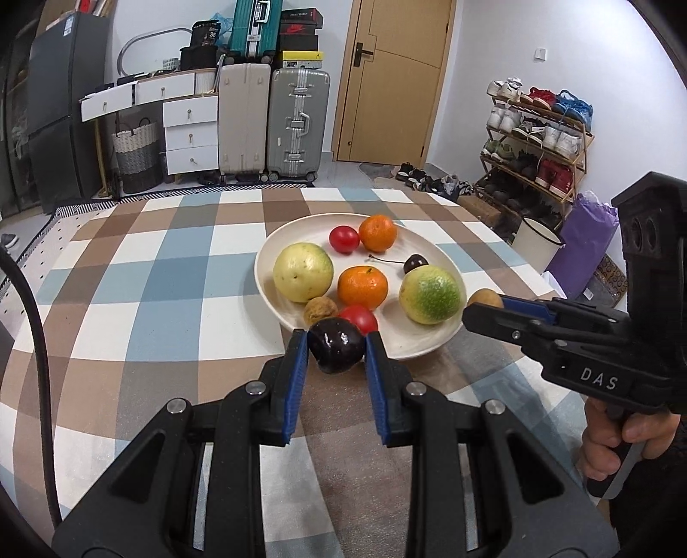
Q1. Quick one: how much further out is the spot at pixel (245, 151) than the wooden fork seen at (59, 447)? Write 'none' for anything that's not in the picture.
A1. none

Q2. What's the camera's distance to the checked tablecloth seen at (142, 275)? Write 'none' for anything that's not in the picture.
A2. Roughly 10.1 inches.

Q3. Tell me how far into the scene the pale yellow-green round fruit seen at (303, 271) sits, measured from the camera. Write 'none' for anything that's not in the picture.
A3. Estimated at 8.8 inches.

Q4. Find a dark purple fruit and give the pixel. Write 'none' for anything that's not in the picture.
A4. (336, 347)

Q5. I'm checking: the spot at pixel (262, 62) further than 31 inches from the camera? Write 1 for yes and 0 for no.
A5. 1

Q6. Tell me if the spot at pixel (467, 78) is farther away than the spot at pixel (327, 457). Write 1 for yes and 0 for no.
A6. 1

